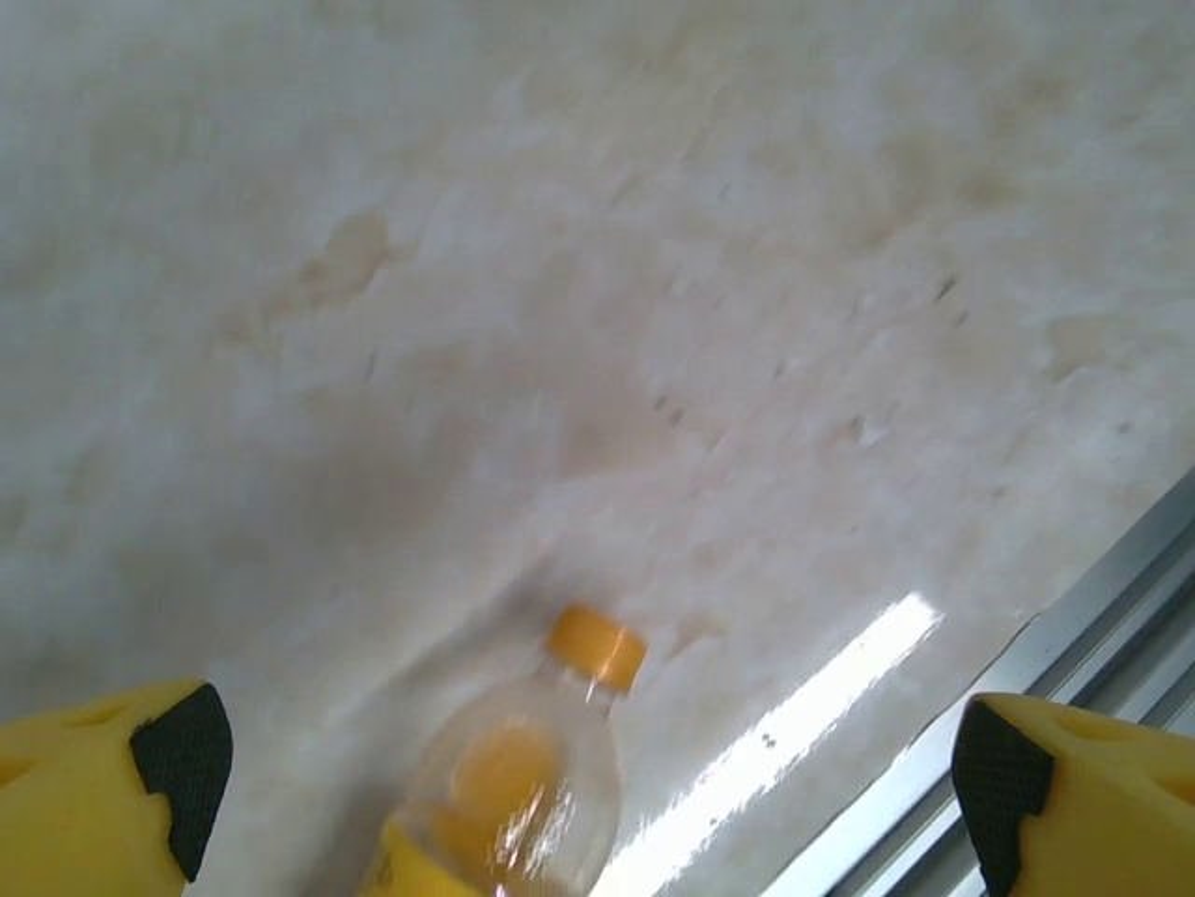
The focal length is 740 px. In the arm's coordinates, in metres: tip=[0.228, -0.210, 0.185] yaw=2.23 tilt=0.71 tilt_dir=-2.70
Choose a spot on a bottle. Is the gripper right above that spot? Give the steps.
Bottle: pixel (508, 813)
Where the gripper would land: (501, 664)
Offset right in the picture ≈ 0.000 m
Offset up in the picture ≈ -0.041 m
Picture right, in the arm's axes = (cos(yaw), sin(yaw)) = (cos(2.23), sin(2.23)) = (-0.612, 0.790)
Picture up, in the arm's axes = (-sin(yaw), cos(yaw)) = (-0.790, -0.612)
Move = offset right × picture right + offset up × picture up = 0.000 × (-0.612, 0.790) + (-0.041) × (-0.790, -0.612) = (0.032, 0.025) m
Goal = tip + move = (0.228, -0.210) + (0.032, 0.025) = (0.260, -0.185) m
Distance to move = √(0.032² + 0.025²) = 0.041 m
Lined up (within 0.02 m)? 0.041 ≥ 0.02, so no
